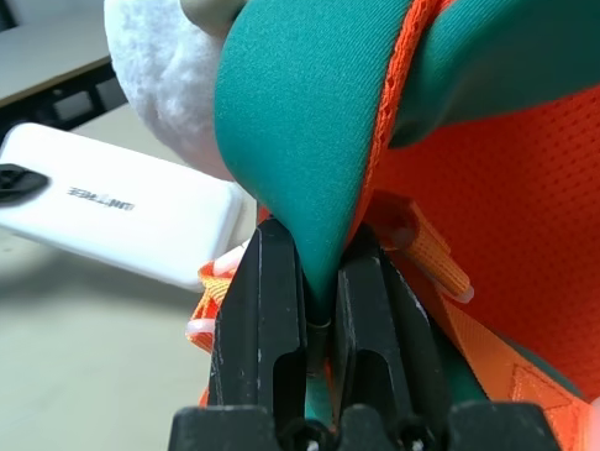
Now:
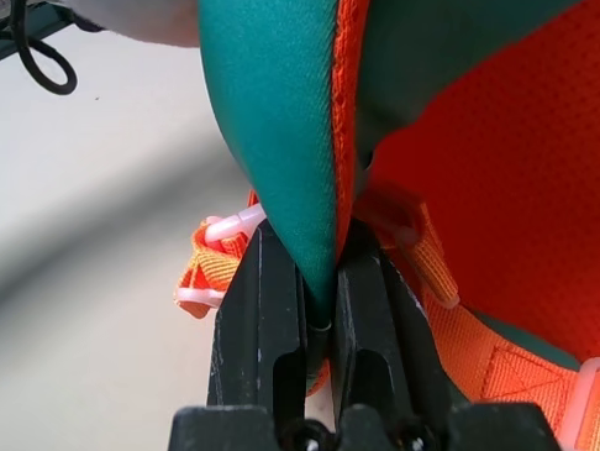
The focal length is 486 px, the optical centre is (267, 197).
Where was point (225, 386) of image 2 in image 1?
on the gripper
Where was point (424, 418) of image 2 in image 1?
on the gripper
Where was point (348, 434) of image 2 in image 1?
on the gripper
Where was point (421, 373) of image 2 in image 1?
on the gripper
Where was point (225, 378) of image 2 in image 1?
on the gripper
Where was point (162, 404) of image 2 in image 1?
out of view
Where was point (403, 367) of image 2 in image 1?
on the gripper
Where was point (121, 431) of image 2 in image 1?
out of view
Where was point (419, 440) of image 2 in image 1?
on the gripper
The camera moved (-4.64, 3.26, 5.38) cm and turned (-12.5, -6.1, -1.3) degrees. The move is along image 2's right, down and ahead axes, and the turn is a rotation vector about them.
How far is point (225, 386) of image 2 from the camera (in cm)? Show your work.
Match in image 1: it moves with the camera, so can't triangulate
Estimated depth ≈ 7.5 cm
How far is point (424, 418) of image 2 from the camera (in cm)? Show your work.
Match in image 1: it moves with the camera, so can't triangulate
Estimated depth ≈ 6.7 cm
